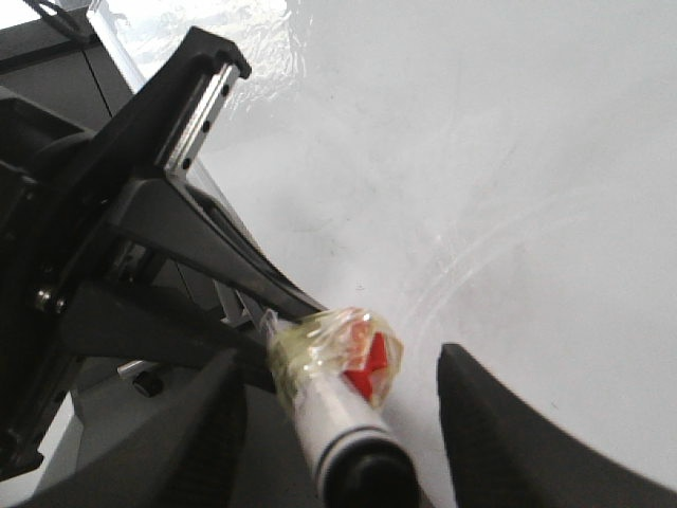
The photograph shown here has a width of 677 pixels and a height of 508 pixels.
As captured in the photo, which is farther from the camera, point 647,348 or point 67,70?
point 67,70

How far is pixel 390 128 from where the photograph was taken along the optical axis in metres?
0.30

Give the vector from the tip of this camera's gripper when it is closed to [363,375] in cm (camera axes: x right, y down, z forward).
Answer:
(0.4, 0.1, 1.1)

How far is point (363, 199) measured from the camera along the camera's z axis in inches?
11.74

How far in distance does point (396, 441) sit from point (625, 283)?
140 millimetres

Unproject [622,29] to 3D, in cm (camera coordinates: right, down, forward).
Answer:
(12.0, -9.2, 22.4)

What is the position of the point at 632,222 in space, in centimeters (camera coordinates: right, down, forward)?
(11.2, -0.8, 20.1)

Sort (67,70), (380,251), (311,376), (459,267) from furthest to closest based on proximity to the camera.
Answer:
(67,70) → (380,251) → (459,267) → (311,376)

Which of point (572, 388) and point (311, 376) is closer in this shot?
point (311, 376)

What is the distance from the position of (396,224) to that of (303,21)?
0.663 ft

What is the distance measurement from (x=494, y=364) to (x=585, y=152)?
9.8cm

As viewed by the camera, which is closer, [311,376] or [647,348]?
[311,376]

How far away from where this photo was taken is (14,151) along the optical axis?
15.9 centimetres

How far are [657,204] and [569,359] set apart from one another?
6.7cm

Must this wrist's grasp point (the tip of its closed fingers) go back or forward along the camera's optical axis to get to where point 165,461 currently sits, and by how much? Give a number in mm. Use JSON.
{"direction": "back", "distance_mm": 47}

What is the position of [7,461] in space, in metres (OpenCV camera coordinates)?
(-0.106, 0.069, 0.165)

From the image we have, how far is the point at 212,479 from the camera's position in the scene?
0.294 feet

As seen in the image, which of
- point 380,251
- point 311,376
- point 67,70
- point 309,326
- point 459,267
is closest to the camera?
point 311,376

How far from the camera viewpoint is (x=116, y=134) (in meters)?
0.16

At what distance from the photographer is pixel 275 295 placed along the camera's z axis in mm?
161

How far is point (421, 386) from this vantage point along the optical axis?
0.792 feet

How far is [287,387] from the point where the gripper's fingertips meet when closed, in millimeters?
23

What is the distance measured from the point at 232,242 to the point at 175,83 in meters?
0.06

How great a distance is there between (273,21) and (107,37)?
14.40 inches

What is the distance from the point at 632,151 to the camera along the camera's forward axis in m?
0.21

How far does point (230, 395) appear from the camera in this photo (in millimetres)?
99

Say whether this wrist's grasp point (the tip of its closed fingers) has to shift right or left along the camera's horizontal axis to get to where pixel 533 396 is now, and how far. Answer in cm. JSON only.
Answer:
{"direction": "right", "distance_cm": 7.5}
